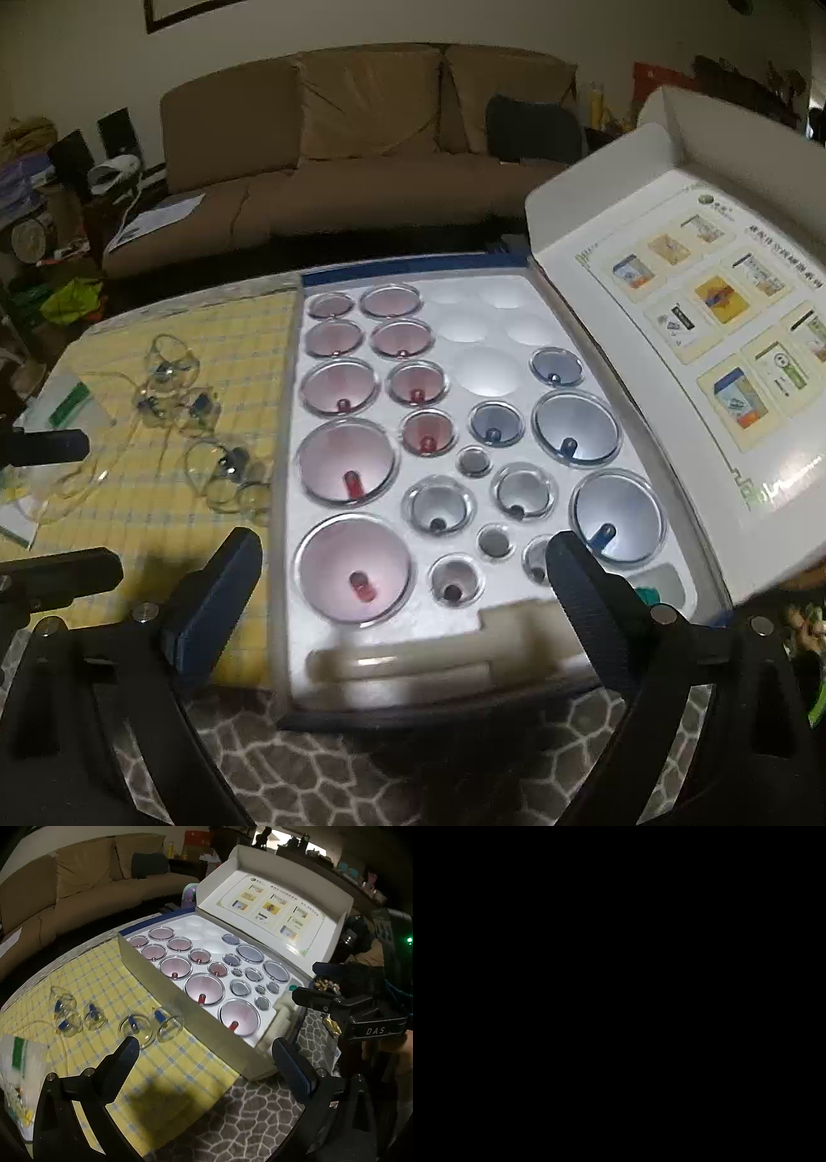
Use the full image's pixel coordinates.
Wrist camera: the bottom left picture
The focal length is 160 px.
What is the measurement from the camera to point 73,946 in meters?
0.688

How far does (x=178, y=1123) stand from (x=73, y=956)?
0.548 m

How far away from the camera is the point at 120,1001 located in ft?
1.069

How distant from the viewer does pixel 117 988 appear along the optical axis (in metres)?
0.344

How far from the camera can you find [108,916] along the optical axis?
2.579ft

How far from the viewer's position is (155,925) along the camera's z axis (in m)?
0.385

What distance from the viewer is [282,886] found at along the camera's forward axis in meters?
0.401

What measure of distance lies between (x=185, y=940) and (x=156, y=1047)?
247 millimetres

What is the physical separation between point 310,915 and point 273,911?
4.89 inches

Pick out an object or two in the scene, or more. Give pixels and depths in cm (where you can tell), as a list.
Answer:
- green label [18, 1058]
- box lid [279, 908]: 38.9 cm
- white foam tray [267, 1017]: 26.9 cm

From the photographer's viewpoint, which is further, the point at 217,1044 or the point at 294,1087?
the point at 217,1044

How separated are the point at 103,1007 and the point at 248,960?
35.1 centimetres

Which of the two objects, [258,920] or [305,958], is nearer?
[305,958]

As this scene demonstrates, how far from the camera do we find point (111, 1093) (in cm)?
6.2

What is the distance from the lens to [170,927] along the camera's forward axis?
39.5 cm

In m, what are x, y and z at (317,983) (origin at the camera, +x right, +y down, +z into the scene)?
(0.416, -0.034, 0.480)

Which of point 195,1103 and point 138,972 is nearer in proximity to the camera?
point 195,1103

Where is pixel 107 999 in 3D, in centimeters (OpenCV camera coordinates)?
(-22.7, 1.4, 32.1)
